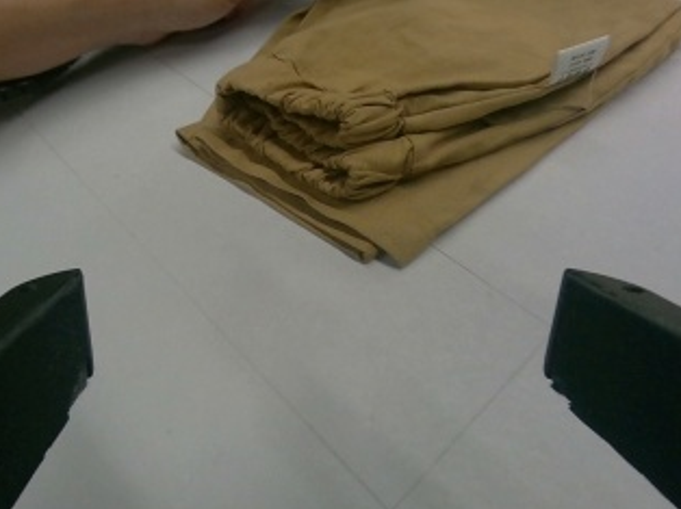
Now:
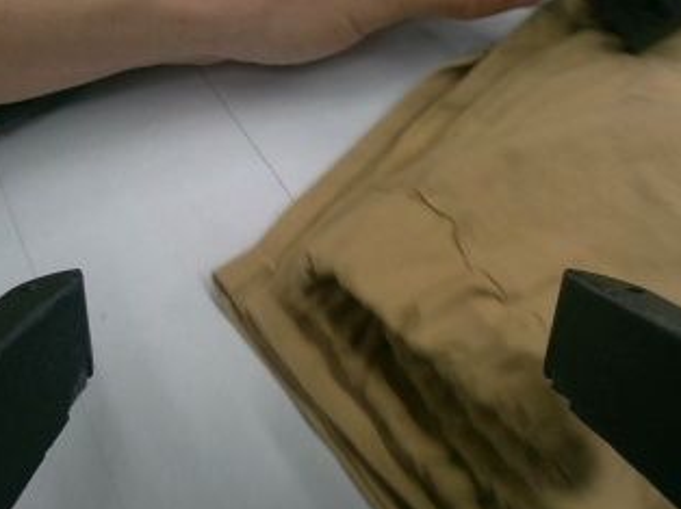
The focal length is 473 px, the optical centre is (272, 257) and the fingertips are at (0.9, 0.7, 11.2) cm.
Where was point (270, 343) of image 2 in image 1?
[214, 151]
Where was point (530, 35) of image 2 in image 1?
out of view
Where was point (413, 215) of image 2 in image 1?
[269, 63]
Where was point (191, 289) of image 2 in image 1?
[165, 152]
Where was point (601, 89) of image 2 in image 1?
[373, 0]
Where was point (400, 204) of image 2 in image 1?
[263, 60]
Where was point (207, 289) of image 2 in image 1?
[175, 148]
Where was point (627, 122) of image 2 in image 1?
[389, 10]
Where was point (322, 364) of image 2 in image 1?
[244, 156]
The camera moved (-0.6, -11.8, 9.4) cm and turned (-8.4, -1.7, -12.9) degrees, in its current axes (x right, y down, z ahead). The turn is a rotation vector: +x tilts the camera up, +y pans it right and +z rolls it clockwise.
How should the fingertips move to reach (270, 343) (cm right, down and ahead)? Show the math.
In image 1: (214, 151)
Lens distortion: small
Without the rotation = (214, 151) rotated by (8.4, 1.7, 12.9) degrees = (260, 67)
Disparity in y = 67 - 343 = -276 px
Pixels from centre = 67 - 257 = -190 px
Depth = (focal length * move down - pixels from centre * move ahead) / disparity = (473 * (-11.8) - (-190) * 9.4) / (-276) = (-5581.4 - (-1786)) / (-276) = -3795.4 / (-276) = 13.8 cm
Right of the camera = (x - centre x) * depth / focal length = (270 - 272) * 13.8 / 473 = -0.1 cm
Down from the camera = (y - centre y) * depth / focal length = (343 - 257) * 13.8 / 473 = 2.5 cm
From the fingertips = (right, down, depth) - fingertips = (-0.1, 2.5, 13.8) - (0.9, 0.7, 11.2) = (-1.0, 1.8, 2.6) cm
Would the fingertips close on that exact spot? no
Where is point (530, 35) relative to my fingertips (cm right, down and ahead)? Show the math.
In image 1: out of view, so can't triangulate
Estimated depth ~ 17.7 cm
Right of the camera = (x - centre x) * depth / focal length = (530 - 272) * 17.7 / 473 = 9.7 cm
Down from the camera = (y - centre y) * depth / focal length = (35 - 257) * 17.7 / 473 = -8.3 cm
From the fingertips = (right, down, depth) - fingertips = (9.7, -8.3, 17.7) - (0.9, 0.7, 11.2) = (8.8, -9.0, 6.5) cm
Would the fingertips close on that exact spot? no
